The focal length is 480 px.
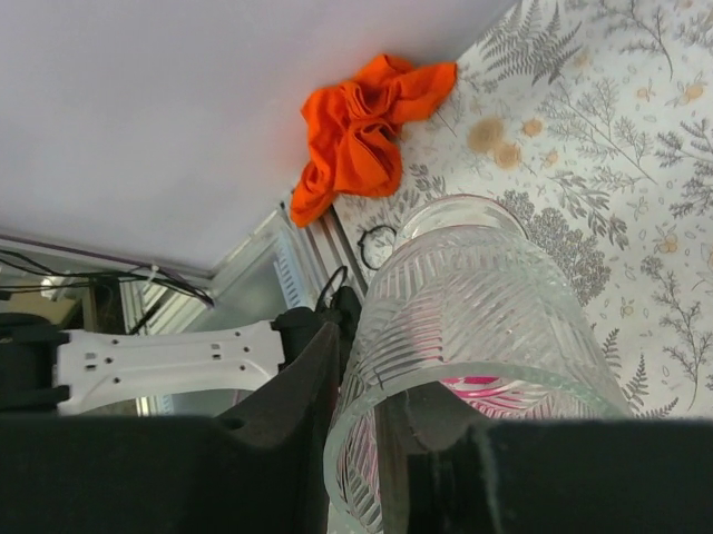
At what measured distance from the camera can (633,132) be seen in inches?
18.00

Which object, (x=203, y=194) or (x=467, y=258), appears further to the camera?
(x=203, y=194)

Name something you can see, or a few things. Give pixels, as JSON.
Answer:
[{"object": "wine glass", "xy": [474, 289]}]

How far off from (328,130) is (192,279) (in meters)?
0.38

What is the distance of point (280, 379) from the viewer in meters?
0.10

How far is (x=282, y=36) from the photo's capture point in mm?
557

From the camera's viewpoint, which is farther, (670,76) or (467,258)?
(670,76)

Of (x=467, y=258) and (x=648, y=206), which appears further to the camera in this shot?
(x=648, y=206)

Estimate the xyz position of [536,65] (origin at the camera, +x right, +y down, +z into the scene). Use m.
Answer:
(0.201, -0.226, 0.537)

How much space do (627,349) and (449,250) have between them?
0.38 metres

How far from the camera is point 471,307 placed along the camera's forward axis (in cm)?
10.6

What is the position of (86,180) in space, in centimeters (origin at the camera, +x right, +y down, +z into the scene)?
(-35.2, -11.2, 62.7)

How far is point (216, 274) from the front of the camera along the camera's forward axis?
86.7 centimetres

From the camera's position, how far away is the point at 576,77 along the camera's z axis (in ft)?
1.66

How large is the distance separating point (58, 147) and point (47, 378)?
0.32 meters

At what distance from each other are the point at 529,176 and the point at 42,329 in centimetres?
48.4

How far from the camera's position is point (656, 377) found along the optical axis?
0.41m

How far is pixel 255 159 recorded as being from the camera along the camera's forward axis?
0.70 metres
